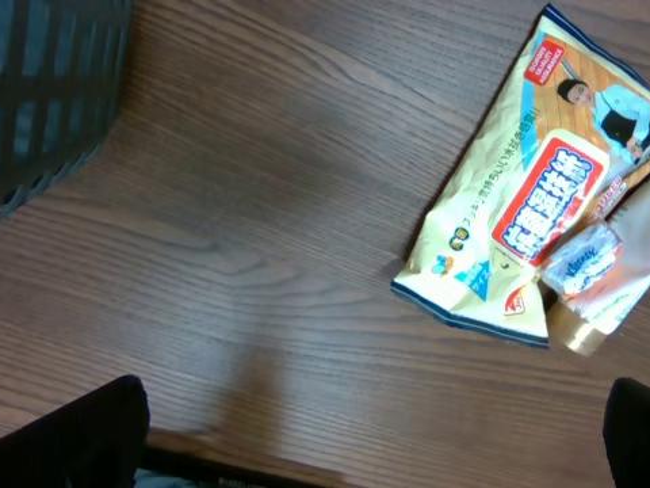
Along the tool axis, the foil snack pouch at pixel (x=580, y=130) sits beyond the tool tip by 26 cm.
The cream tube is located 32 cm from the end effector's fingertips.
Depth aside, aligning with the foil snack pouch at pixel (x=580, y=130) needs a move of 15 cm right and 1 cm up.
